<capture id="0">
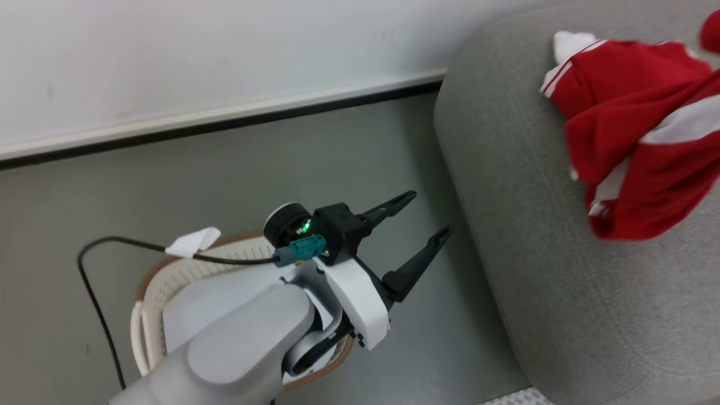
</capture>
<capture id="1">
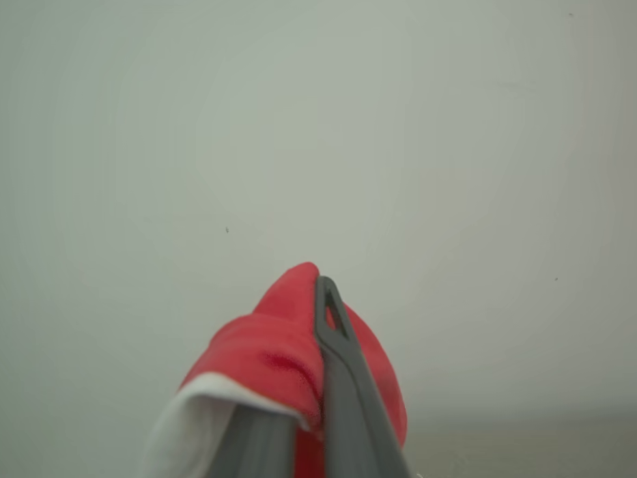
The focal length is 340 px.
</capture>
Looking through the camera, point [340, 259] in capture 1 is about 53.7 centimetres away.
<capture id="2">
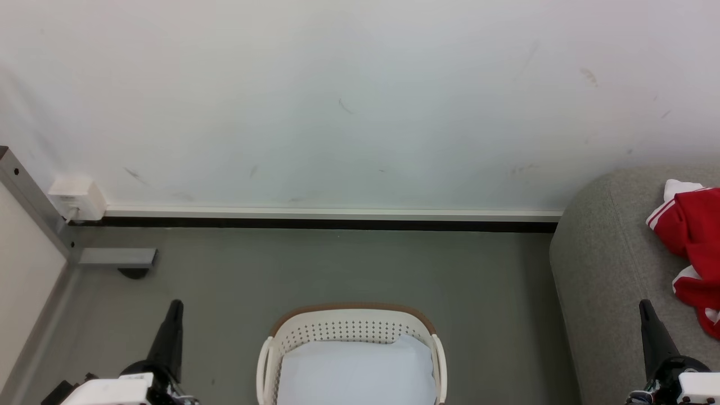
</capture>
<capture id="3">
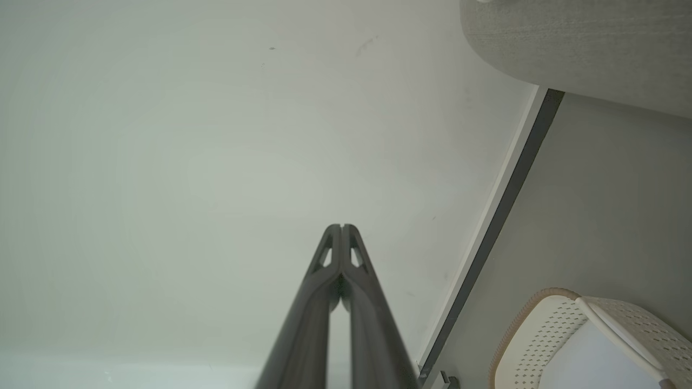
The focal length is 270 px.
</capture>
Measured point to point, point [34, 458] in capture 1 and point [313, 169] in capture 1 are 71.2 centimetres apart.
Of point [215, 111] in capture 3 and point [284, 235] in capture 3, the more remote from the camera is point [284, 235] in capture 3.
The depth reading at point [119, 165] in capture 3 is 55.9 centimetres.
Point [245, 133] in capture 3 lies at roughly 55.7 centimetres from the camera.
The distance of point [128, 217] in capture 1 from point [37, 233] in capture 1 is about 14.2 centimetres.
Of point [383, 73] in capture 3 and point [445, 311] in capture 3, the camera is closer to point [383, 73] in capture 3.
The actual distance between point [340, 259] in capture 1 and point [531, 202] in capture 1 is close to 31.3 centimetres.
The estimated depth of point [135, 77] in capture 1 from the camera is 47.3 centimetres.
